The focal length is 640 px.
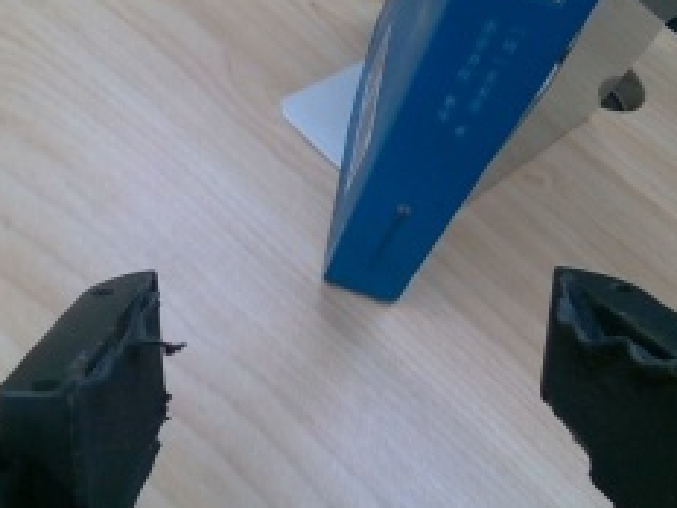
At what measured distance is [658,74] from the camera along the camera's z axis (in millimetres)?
357

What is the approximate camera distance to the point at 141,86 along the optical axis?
25.4cm

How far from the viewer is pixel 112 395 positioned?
75 mm

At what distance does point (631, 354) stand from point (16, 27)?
0.26 meters

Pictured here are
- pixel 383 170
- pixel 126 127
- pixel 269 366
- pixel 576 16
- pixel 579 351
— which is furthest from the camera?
pixel 126 127

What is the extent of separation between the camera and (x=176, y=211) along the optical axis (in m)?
0.23

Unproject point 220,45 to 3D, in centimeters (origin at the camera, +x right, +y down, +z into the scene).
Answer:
(-5.3, -9.2, 27.9)

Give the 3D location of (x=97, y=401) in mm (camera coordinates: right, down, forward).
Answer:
(-27, 17, 70)

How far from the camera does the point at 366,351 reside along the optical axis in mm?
216

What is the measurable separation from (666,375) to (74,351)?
6.8 centimetres

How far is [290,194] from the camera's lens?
0.800 feet

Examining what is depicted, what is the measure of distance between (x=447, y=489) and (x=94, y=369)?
5.99 inches

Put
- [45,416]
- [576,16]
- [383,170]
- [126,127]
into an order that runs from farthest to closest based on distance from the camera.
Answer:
[126,127] > [383,170] > [576,16] > [45,416]

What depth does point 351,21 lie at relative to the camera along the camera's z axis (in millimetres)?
312

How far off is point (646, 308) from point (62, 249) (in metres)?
0.18

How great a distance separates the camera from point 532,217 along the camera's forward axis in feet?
0.89

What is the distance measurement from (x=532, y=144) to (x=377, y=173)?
12.1 cm

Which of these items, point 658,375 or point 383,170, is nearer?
point 658,375

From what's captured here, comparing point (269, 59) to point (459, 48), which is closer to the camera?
point (459, 48)

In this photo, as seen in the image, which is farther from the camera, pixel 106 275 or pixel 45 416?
pixel 106 275

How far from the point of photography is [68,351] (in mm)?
73

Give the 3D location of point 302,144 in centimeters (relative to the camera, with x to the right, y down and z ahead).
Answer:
(-1.5, -4.5, 26.0)

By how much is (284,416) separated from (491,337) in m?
0.08
